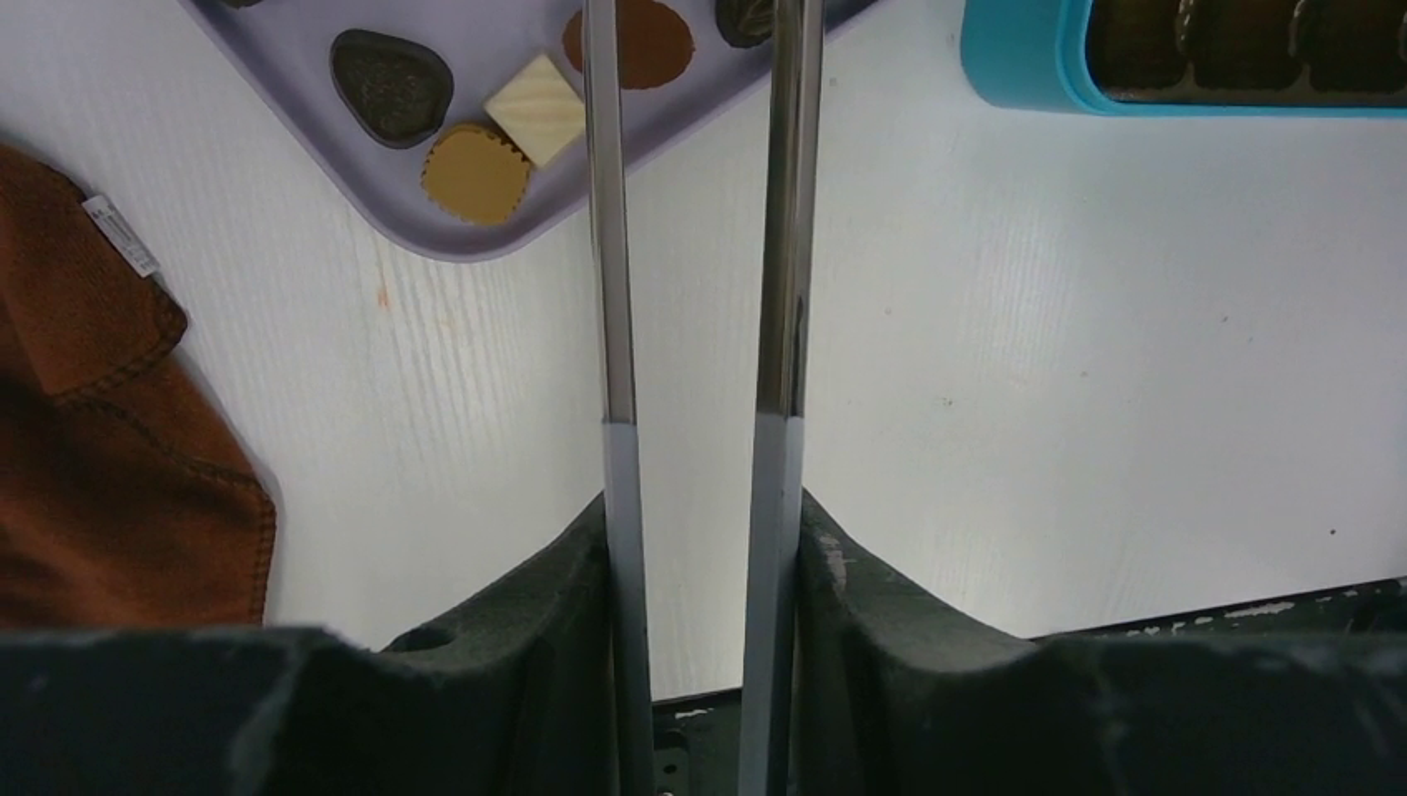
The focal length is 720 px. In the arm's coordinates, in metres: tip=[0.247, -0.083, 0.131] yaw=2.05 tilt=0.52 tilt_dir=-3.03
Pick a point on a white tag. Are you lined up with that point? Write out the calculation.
White tag: pixel (100, 208)
Spot straight below the gripper: (640, 323)
Error right in the picture ~ -0.156 m
Error up in the picture ~ 0.048 m
Picture right, in the arm's axes = (cos(yaw), sin(yaw)) = (cos(2.05), sin(2.05)) = (-0.461, 0.887)
Picture up, in the arm's axes = (-sin(yaw), cos(yaw)) = (-0.887, -0.461)
Move = error right * picture right + error up * picture up = -0.156 * (-0.461, 0.887) + 0.048 * (-0.887, -0.461) = (0.029, -0.161) m
Target = tip + move = (0.247, -0.083) + (0.029, -0.161) = (0.276, -0.244) m
Distance to move = sqrt(0.029**2 + (-0.161)**2) = 0.164 m
Lined up (within 0.02 m)? 0.164 >= 0.02, so no
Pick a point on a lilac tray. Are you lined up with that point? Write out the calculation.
Lilac tray: pixel (485, 33)
Spot straight below the gripper: (640, 323)
Error right in the picture ~ -0.042 m
Error up in the picture ~ 0.094 m
Picture right, in the arm's axes = (cos(yaw), sin(yaw)) = (cos(2.05), sin(2.05)) = (-0.461, 0.887)
Picture up, in the arm's axes = (-sin(yaw), cos(yaw)) = (-0.887, -0.461)
Move = error right * picture right + error up * picture up = -0.042 * (-0.461, 0.887) + 0.094 * (-0.887, -0.461) = (-0.064, -0.081) m
Target = tip + move = (0.247, -0.083) + (-0.064, -0.081) = (0.183, -0.164) m
Distance to move = sqrt((-0.064)**2 + (-0.081)**2) = 0.103 m
Lined up (within 0.02 m)? 0.103 >= 0.02, so no
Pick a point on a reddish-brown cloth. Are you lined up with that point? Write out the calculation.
Reddish-brown cloth: pixel (133, 501)
Spot straight below the gripper: (640, 323)
Error right in the picture ~ -0.168 m
Error up in the picture ~ -0.042 m
Picture right, in the arm's axes = (cos(yaw), sin(yaw)) = (cos(2.05), sin(2.05)) = (-0.461, 0.887)
Picture up, in the arm's axes = (-sin(yaw), cos(yaw)) = (-0.887, -0.461)
Move = error right * picture right + error up * picture up = -0.168 * (-0.461, 0.887) + (-0.042) * (-0.887, -0.461) = (0.115, -0.130) m
Target = tip + move = (0.247, -0.083) + (0.115, -0.130) = (0.362, -0.213) m
Distance to move = sqrt(0.115**2 + (-0.130)**2) = 0.174 m
Lined up (within 0.02 m)? 0.174 >= 0.02, so no
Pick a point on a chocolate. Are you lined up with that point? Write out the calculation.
Chocolate: pixel (394, 78)
Spot straight below the gripper: (640, 323)
Error right in the picture ~ -0.067 m
Error up in the picture ~ 0.082 m
Picture right, in the arm's axes = (cos(yaw), sin(yaw)) = (cos(2.05), sin(2.05)) = (-0.461, 0.887)
Picture up, in the arm's axes = (-sin(yaw), cos(yaw)) = (-0.887, -0.461)
Move = error right * picture right + error up * picture up = -0.067 * (-0.461, 0.887) + 0.082 * (-0.887, -0.461) = (-0.042, -0.097) m
Target = tip + move = (0.247, -0.083) + (-0.042, -0.097) = (0.205, -0.180) m
Distance to move = sqrt((-0.042)**2 + (-0.097)**2) = 0.106 m
Lined up (within 0.02 m)? 0.106 >= 0.02, so no
